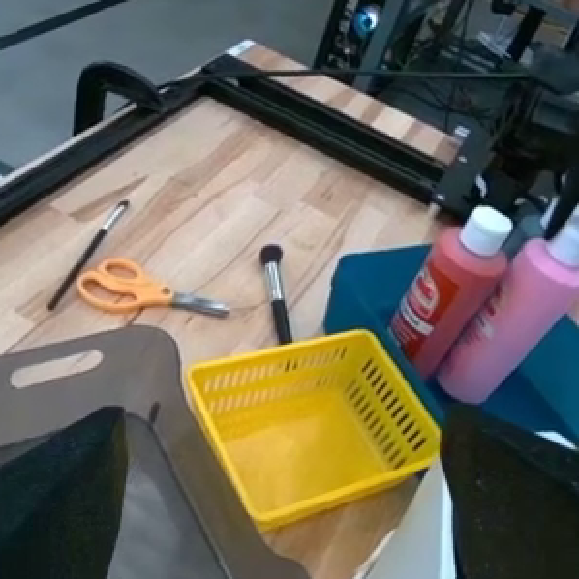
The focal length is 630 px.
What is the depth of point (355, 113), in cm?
83.1
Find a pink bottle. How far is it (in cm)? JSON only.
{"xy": [547, 281], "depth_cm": 41.8}
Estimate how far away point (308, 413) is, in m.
0.48
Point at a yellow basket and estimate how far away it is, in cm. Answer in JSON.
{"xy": [322, 430], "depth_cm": 47.1}
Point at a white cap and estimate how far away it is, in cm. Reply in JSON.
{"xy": [487, 231], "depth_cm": 40.9}
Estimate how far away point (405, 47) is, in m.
2.46
